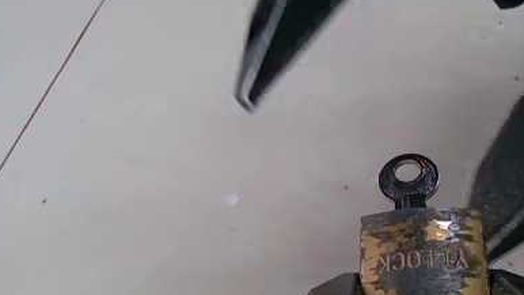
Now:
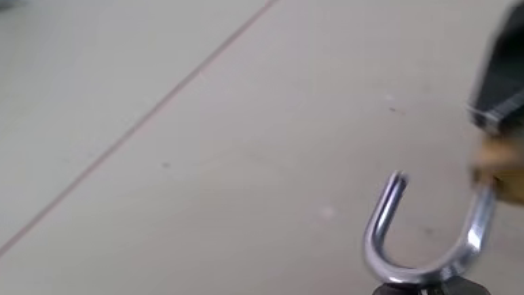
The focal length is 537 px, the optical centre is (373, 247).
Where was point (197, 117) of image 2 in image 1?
[65, 137]
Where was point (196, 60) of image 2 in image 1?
[47, 72]
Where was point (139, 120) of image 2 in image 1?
[1, 159]
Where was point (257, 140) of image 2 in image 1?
[136, 143]
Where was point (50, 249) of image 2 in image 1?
out of view
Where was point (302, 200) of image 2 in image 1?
[200, 195]
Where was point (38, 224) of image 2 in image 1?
out of view
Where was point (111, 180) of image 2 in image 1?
out of view
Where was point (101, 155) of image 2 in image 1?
out of view
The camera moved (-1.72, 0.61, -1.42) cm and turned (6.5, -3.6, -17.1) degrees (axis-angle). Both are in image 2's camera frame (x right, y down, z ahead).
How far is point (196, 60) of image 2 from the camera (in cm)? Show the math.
Same point in image 1: (47, 72)
Lens distortion: too large to triangulate
Depth by eye ≈ 27.9 cm
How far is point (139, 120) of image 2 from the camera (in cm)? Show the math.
Same point in image 1: (1, 159)
Lens distortion: too large to triangulate
Depth by eye ≈ 24.2 cm
